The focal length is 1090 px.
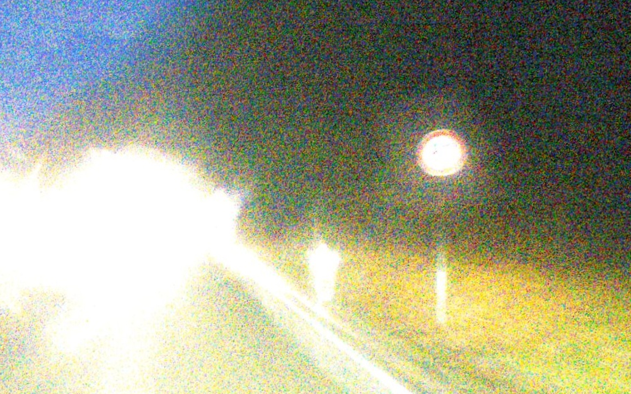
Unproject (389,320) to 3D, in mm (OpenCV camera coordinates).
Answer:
(1032, 1664, 15519)

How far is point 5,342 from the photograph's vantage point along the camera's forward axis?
13.7m

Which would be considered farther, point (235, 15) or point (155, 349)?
point (235, 15)

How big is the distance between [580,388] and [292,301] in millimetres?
13137

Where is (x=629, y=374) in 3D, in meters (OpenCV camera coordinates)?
(2.32, 1.25, 8.29)

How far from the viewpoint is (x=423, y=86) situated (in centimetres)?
1502

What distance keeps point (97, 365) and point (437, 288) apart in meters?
5.25

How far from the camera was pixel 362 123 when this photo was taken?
594 inches

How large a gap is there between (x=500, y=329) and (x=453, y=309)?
2.22 m

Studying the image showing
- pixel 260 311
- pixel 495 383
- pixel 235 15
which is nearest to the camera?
pixel 495 383

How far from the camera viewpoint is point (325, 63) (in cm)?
1488

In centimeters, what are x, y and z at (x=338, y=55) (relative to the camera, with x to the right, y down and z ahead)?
(30, -184, 1500)

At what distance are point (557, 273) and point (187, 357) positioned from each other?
496 centimetres

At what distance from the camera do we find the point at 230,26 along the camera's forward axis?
47.1 meters

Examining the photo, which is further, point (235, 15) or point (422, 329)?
point (235, 15)

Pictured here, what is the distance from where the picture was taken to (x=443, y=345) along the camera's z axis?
13.1m

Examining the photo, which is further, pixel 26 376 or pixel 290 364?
pixel 290 364

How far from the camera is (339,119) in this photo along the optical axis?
592 inches

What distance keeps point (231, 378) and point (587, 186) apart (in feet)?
29.3

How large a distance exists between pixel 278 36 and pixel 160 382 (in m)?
34.2

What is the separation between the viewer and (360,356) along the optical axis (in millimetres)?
12998

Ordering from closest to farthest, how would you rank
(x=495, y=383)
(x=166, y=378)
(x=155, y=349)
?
(x=495, y=383) < (x=166, y=378) < (x=155, y=349)

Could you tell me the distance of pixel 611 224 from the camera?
14808mm
